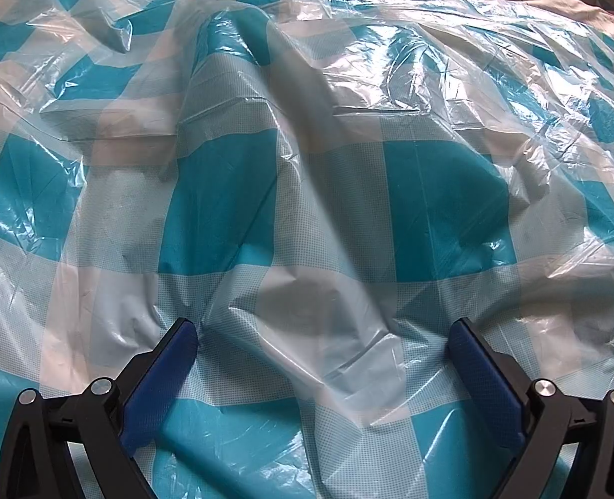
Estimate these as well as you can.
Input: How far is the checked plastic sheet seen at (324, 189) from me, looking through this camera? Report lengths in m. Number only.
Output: 0.119
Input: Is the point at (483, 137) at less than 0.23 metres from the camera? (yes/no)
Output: Yes
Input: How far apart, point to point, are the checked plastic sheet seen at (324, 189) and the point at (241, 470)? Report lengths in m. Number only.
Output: 0.105
